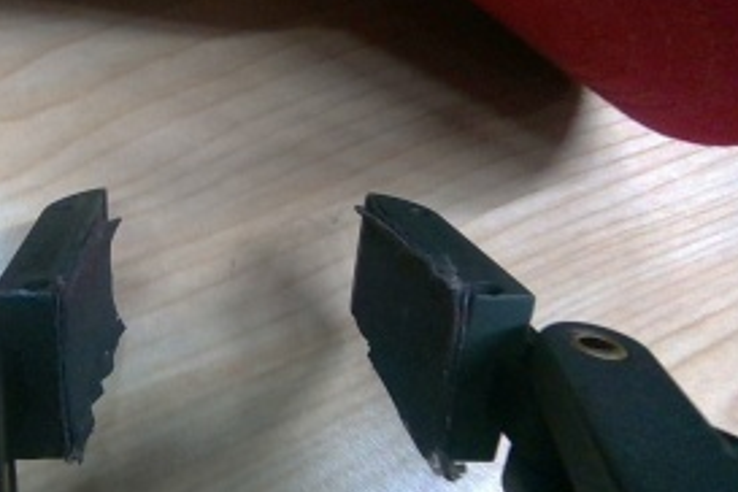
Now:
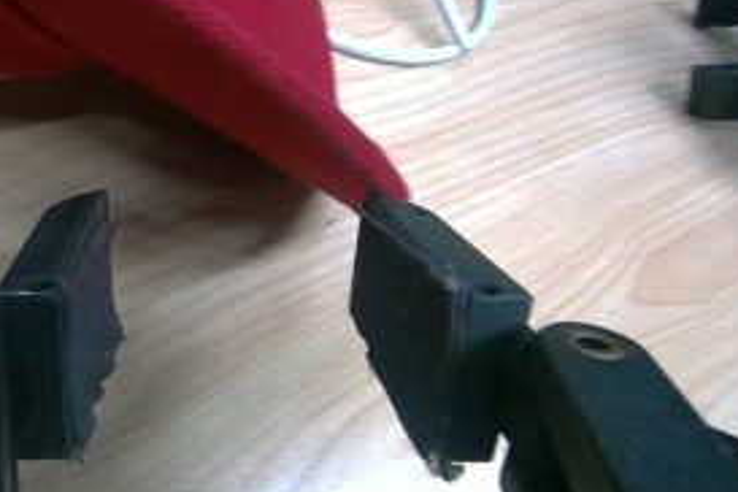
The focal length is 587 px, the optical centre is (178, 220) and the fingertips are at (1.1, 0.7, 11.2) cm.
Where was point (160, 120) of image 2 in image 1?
[383, 30]
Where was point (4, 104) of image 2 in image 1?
[220, 8]
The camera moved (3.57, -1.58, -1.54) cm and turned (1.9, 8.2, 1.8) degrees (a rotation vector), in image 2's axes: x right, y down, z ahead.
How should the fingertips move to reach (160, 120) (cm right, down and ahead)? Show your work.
In image 1: (383, 30)
Lens distortion: small
With the camera's turn undone = (383, 30) rotated by (-1.9, -8.2, -1.8) degrees = (286, 53)
Shift in x = 286 - 160 = 126 px
Pixels from centre = 286 - 178 = 108 px
Depth = (focal length × move right - pixels from centre × move ahead) / shift = (587 × 3.57 - 108 × (-1.54)) / 126 = (2095.59 - (-166.32)) / 126 = 2261.91 / 126 = 18.0 cm
Right of the camera = (x - centre x) × depth / focal length = (160 - 178) × 18.0 / 587 = -0.6 cm
Down from the camera = (y - centre y) × depth / focal length = (120 - 220) × 18.0 / 587 = -3.1 cm
Offset = (right, down, depth) - fingertips = (-0.6, -3.1, 18.0) - (1.1, 0.7, 11.2) = (-1.7, -3.8, 6.8) cm
Would closing now pinch that exact spot? no
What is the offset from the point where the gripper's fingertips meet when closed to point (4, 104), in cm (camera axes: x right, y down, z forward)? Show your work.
In image 1: (220, 8)
Lens distortion: small
With the camera's turn undone = (220, 8) rotated by (-1.9, -8.2, -1.8) degrees = (130, 30)
Shift in x = 130 - 4 = 126 px
Pixels from centre = 130 - 178 = -48 px
Depth = (focal length × move right - pixels from centre × move ahead) / shift = (587 × 3.57 - (-48) × (-1.54)) / 126 = (2095.59 - 73.92) / 126 = 2021.67 / 126 = 16.0 cm
Right of the camera = (x - centre x) × depth / focal length = (4 - 178) × 16.0 / 587 = -4.7 cm
Down from the camera = (y - centre y) × depth / focal length = (104 - 220) × 16.0 / 587 = -3.2 cm
Offset = (right, down, depth) - fingertips = (-4.7, -3.2, 16.0) - (1.1, 0.7, 11.2) = (-5.8, -3.9, 4.8) cm
Would closing now pinch that exact spot? no
